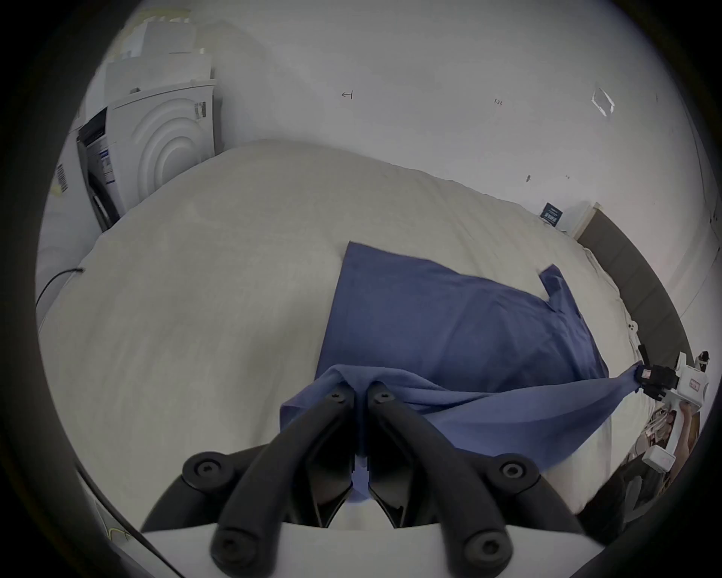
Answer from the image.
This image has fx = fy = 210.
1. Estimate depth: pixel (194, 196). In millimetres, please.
365
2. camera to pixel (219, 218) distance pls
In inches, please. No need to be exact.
13
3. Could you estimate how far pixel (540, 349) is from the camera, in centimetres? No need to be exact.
27
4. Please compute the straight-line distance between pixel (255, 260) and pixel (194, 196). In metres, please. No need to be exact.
0.31
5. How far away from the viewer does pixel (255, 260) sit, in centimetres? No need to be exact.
28
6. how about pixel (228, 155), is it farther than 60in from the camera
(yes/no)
No.
